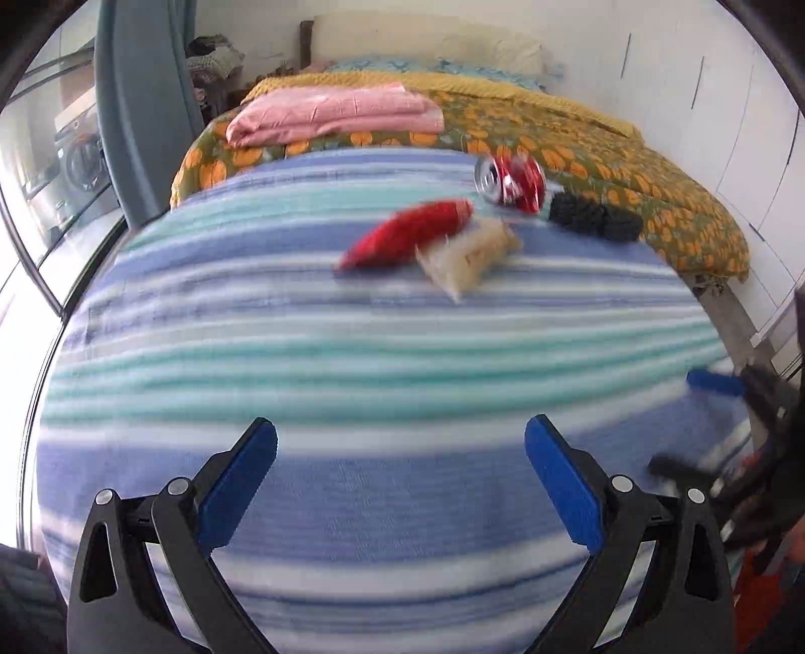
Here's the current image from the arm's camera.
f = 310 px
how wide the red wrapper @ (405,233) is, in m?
I'd say 0.031 m.
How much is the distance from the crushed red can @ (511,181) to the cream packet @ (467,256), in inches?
I get 4.8 in.
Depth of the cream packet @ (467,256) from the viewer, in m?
It's roughly 0.197 m from the lens.
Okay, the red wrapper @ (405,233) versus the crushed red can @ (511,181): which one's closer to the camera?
The red wrapper is nearer the lens.
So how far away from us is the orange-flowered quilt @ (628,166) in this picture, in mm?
520 mm or so.
